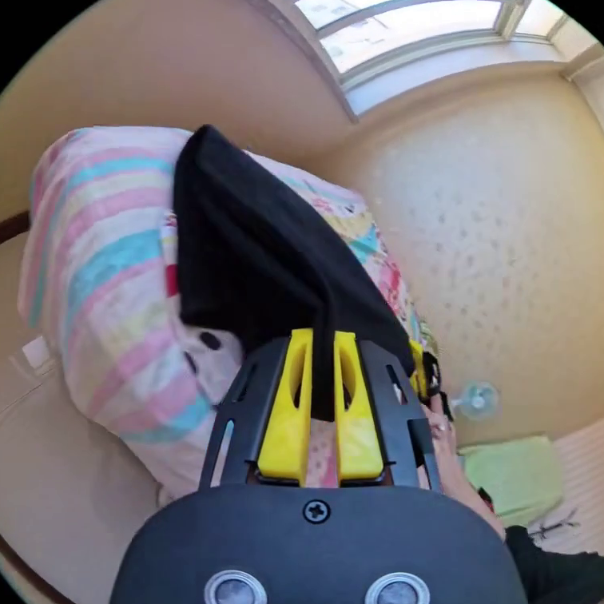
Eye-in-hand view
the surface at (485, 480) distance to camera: 114 cm
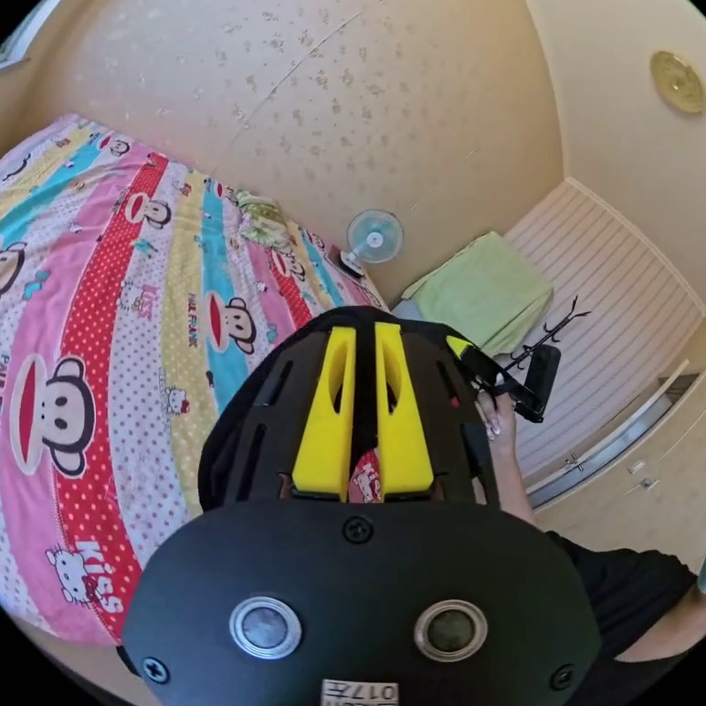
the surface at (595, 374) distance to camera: 147 cm
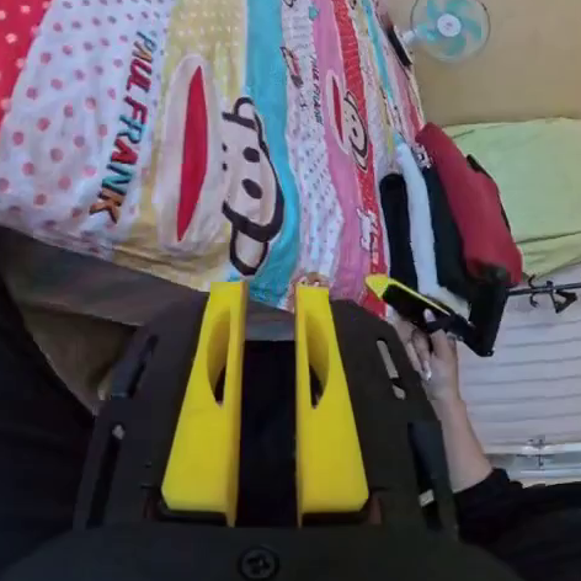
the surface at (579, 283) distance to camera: 157 cm
